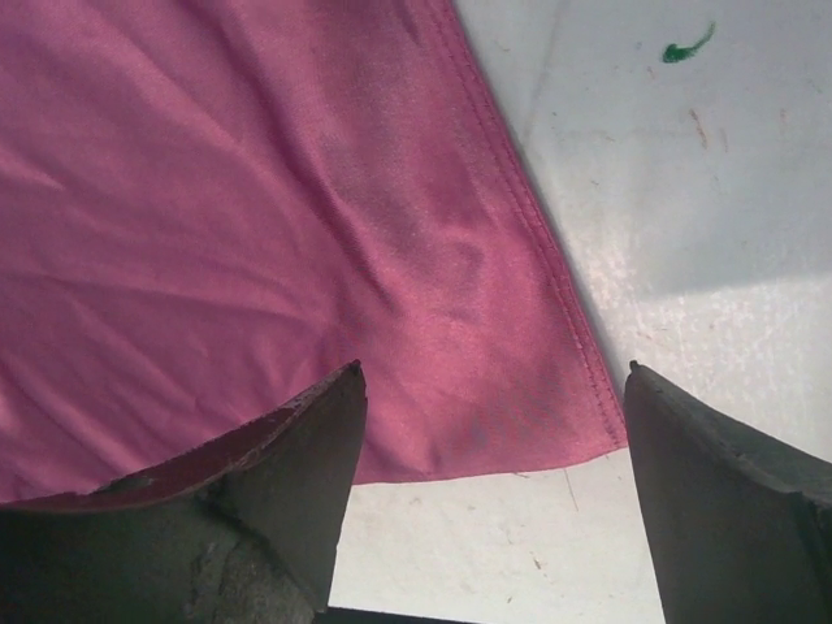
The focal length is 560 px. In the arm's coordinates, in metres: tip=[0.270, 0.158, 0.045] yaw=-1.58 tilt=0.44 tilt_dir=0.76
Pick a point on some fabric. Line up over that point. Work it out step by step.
Fabric: pixel (245, 215)
Spot straight below the gripper: (528, 309)
Gap right in the picture ≈ -0.099 m
Gap up in the picture ≈ 0.020 m
Picture right, in the arm's axes = (cos(yaw), sin(yaw)) = (cos(-1.58), sin(-1.58)) = (-0.009, -1.000)
Picture up, in the arm's axes = (-sin(yaw), cos(yaw)) = (1.000, -0.009)
Move = gap right · picture right + gap up · picture up = -0.099 · (-0.009, -1.000) + 0.020 · (1.000, -0.009) = (0.021, 0.099) m
New position = tip + move = (0.270, 0.158) + (0.021, 0.099) = (0.291, 0.257) m
Distance to move = √(0.021² + 0.099²) = 0.101 m
Lined up before moving (within 0.02 m)? 0.101 ≥ 0.02, so no
